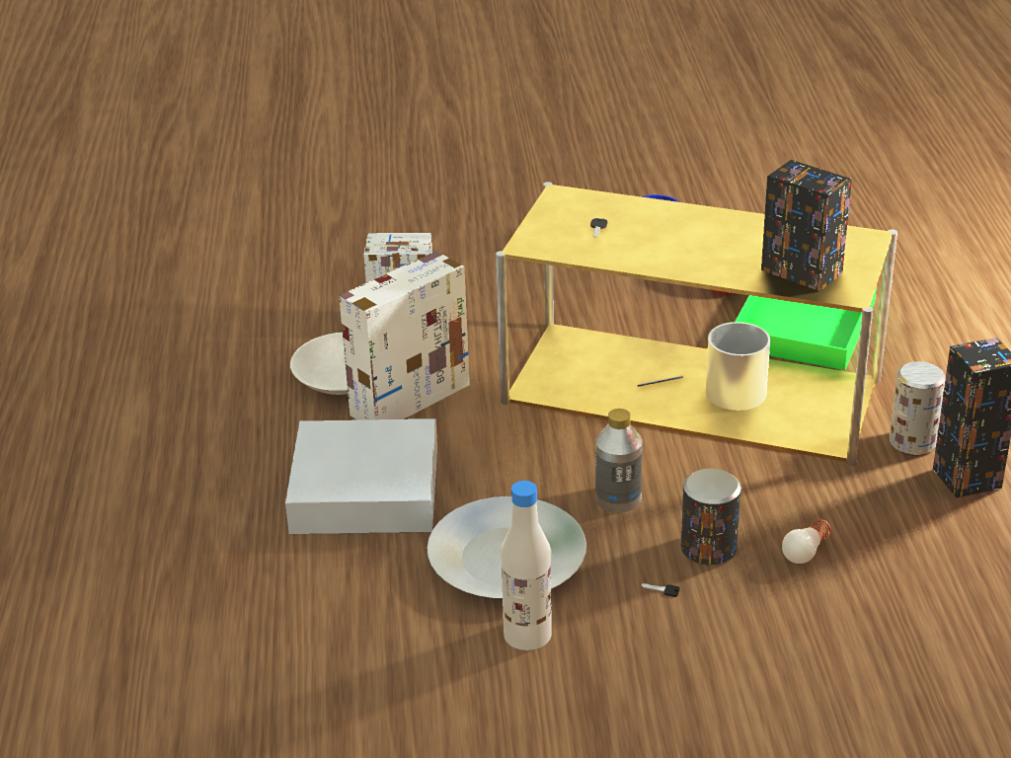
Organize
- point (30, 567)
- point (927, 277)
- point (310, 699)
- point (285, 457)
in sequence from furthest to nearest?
1. point (927, 277)
2. point (285, 457)
3. point (30, 567)
4. point (310, 699)

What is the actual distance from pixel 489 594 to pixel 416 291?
49.1cm

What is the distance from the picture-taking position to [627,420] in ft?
7.65

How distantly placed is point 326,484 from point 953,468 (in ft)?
2.81

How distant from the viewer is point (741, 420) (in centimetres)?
255.2

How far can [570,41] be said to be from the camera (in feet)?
12.20

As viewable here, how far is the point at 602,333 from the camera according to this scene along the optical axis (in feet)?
9.05

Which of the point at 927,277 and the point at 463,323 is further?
the point at 927,277

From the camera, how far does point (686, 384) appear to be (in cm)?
263.3

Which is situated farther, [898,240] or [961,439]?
[898,240]

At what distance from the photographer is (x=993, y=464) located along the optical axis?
2385 millimetres

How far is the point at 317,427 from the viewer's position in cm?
248.2

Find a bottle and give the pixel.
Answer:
(618,464)

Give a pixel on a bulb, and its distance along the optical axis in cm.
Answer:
(805,542), 226.9 cm

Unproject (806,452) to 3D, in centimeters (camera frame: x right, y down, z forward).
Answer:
(42.8, 10.5, 248.9)

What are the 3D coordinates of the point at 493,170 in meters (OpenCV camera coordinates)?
(-0.023, -0.387, 3.240)

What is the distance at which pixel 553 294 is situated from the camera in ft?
9.03

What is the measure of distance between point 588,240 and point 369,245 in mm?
388

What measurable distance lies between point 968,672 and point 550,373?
821 mm
